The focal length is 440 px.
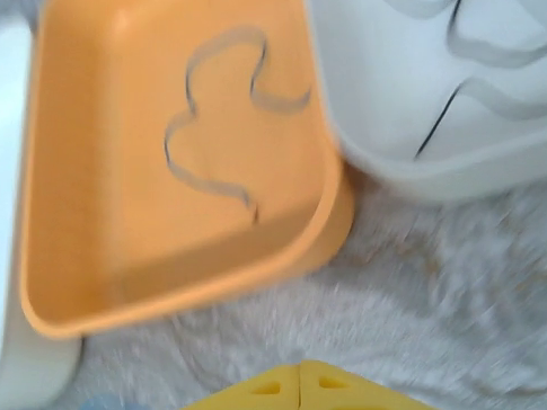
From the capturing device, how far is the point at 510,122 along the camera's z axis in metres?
0.251

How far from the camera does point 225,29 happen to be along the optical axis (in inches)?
15.52

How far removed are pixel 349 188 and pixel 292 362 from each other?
0.384ft

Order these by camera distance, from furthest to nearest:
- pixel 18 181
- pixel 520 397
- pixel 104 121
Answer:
pixel 104 121 → pixel 18 181 → pixel 520 397

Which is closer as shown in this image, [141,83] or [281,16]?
[281,16]

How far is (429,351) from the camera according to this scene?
0.783 feet

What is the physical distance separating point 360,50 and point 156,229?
0.210 meters

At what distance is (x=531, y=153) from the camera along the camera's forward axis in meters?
0.190

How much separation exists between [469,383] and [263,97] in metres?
0.244

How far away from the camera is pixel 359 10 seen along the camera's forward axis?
12.89 inches

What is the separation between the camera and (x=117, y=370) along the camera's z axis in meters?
0.343

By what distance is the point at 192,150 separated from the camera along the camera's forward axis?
369mm

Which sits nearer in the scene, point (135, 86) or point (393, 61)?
point (393, 61)

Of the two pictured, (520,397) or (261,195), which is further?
(261,195)

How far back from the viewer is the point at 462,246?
0.813ft

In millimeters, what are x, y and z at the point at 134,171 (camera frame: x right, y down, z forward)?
(-122, -29, 394)

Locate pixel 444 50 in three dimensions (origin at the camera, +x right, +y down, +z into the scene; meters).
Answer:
(0.113, -0.102, 0.286)

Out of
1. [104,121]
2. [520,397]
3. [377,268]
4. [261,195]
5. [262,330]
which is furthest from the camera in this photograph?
[104,121]

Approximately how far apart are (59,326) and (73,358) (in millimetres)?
84

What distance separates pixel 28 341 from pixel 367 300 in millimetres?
239

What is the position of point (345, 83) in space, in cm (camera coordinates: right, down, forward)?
(4.4, -7.3, 26.8)

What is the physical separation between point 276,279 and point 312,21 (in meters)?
0.159

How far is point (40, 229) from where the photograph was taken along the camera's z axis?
339 mm
